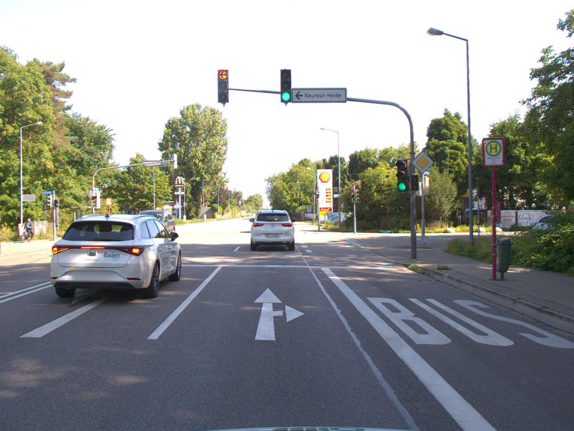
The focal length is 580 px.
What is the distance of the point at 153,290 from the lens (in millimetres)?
10185

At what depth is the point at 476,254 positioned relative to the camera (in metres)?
21.5

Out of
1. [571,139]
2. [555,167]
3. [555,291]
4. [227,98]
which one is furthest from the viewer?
[555,167]

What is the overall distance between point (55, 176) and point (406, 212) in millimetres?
32676

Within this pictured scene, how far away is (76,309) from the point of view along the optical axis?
9122 mm

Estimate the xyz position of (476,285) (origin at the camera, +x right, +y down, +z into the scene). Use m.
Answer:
(3.97, 1.40, 12.11)

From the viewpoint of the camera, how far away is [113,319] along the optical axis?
8.30 meters

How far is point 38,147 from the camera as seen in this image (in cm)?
4936

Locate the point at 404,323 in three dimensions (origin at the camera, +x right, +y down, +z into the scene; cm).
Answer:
(168, 147, 829)

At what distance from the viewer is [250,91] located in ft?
68.5

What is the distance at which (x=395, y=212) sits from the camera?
46.9 m

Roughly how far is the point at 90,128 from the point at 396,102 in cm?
6124

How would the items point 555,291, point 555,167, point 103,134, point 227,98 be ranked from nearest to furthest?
point 555,291 < point 227,98 < point 555,167 < point 103,134

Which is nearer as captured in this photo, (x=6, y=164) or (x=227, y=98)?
(x=227, y=98)

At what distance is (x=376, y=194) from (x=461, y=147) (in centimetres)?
870

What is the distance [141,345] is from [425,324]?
3977 mm

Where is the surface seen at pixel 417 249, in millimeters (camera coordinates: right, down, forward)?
(5681, 1412, 25256)

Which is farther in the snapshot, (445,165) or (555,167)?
(445,165)

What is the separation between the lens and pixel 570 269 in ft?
48.7

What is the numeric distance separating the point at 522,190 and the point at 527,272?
3700cm

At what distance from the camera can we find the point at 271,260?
18431 millimetres

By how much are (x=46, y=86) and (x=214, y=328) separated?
5446 cm

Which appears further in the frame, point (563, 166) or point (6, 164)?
point (6, 164)
